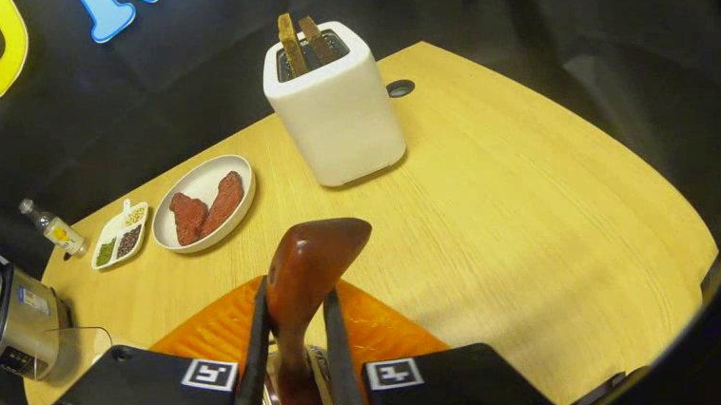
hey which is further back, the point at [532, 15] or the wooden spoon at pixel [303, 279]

point at [532, 15]

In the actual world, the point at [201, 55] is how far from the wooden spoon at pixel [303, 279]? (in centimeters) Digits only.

58.0

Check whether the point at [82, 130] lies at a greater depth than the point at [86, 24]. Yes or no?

Yes

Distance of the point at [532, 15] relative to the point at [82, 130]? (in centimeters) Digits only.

107.8

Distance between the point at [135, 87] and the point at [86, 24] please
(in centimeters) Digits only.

20.4

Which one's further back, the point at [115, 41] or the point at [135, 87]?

point at [135, 87]

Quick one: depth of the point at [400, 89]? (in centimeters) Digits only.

47.3

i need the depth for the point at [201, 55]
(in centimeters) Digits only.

46.5

